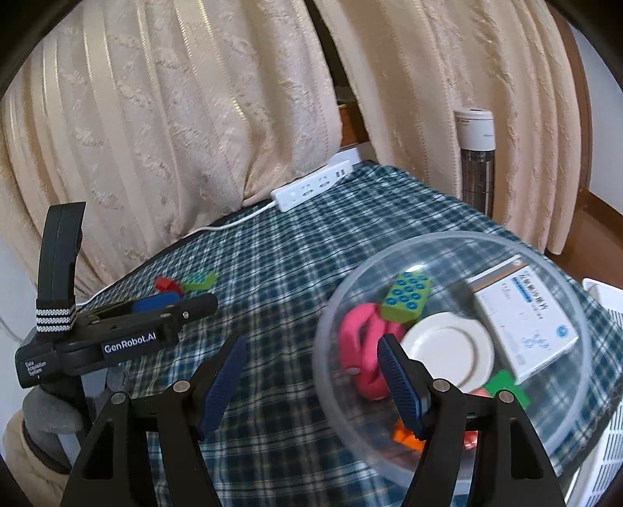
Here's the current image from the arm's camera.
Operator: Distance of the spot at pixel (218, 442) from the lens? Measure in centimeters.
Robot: The camera is 16.0 cm from the spot at pixel (218, 442).
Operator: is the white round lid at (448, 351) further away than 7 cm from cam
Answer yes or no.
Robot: Yes.
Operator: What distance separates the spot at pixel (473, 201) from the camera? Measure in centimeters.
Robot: The spot at pixel (473, 201) sits about 52.8 cm away.
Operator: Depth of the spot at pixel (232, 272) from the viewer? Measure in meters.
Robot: Roughly 0.360 m.
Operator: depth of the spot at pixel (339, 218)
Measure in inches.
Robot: Roughly 14.6 in from the viewpoint.
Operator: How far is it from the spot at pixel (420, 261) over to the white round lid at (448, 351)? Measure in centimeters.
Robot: Looks like 12.3 cm.
